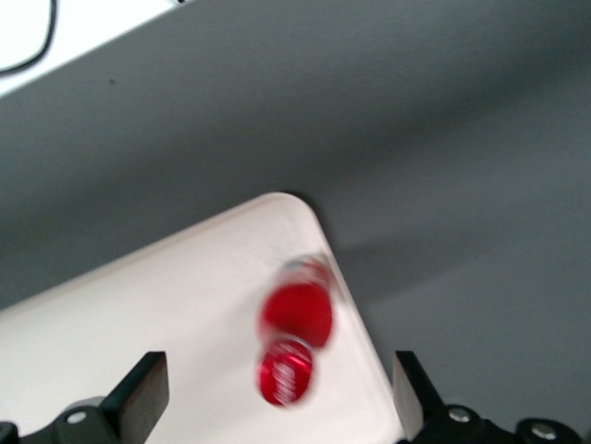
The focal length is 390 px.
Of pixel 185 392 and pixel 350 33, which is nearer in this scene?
pixel 350 33

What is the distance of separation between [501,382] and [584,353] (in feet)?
0.265

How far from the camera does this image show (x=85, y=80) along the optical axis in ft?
1.133

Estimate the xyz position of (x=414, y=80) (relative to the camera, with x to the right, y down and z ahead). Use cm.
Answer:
(10.5, -12.5, 33.7)

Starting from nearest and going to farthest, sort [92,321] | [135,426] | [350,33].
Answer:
[135,426] < [350,33] < [92,321]

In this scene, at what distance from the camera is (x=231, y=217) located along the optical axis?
0.348 meters

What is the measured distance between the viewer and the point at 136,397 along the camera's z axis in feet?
0.373

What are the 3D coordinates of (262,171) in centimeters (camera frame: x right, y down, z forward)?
(-2.9, -4.6, 34.7)

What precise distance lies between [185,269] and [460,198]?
0.258 m

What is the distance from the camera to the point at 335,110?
1.119 ft

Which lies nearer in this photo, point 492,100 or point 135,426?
point 135,426

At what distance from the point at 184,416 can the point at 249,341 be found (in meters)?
0.097

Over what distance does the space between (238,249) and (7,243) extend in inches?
8.52

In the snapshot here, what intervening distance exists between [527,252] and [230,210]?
0.273 m

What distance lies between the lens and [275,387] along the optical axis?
19.9 cm

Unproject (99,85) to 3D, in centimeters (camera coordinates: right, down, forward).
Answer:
(-17.6, -12.2, 34.5)

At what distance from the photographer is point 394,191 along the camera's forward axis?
1.130 ft

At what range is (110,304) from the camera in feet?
1.173

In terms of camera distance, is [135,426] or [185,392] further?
[185,392]

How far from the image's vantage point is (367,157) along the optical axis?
0.343 m

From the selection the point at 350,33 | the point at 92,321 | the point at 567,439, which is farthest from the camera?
the point at 92,321

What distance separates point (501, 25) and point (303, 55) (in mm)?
175

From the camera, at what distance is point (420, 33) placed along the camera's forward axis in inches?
13.17
